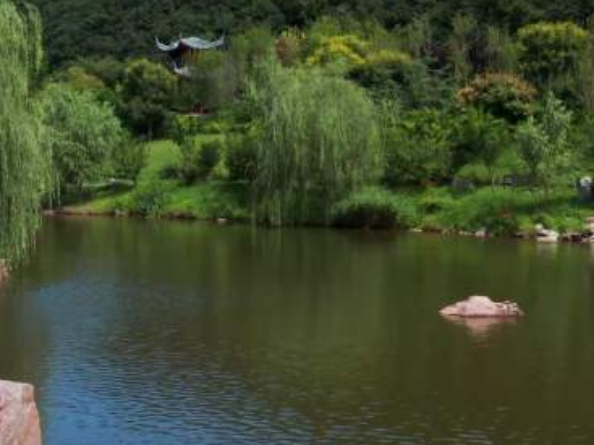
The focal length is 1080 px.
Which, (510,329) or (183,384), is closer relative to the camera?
(183,384)

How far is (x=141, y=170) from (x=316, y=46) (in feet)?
63.4

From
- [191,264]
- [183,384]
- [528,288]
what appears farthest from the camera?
[191,264]

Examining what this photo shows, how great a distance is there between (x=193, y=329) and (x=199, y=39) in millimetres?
58853

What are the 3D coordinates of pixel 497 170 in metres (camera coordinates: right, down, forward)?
(7.99, -2.06, 42.77)

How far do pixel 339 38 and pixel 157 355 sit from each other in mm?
48206

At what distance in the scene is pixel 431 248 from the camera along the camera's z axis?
112 feet

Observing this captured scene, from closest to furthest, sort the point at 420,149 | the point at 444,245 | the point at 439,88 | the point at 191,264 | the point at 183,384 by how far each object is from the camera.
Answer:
the point at 183,384 < the point at 191,264 < the point at 444,245 < the point at 420,149 < the point at 439,88

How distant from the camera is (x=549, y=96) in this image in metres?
44.0

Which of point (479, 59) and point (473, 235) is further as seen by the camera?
point (479, 59)

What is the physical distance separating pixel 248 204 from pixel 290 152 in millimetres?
4233

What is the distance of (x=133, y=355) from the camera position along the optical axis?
58.1ft

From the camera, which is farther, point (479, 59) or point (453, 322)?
point (479, 59)

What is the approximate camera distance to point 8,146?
828 inches

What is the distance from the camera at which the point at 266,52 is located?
6318cm

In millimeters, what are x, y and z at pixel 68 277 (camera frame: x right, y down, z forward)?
(-5500, 1324, 26714)

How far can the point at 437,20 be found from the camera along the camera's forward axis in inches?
2796

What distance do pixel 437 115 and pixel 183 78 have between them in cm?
2432

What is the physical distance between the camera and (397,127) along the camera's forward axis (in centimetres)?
4529

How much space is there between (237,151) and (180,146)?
225 inches

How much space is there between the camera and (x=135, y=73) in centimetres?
6077

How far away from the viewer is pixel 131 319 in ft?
68.4

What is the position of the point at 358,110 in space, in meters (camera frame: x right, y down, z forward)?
(2.33, -4.24, 41.06)
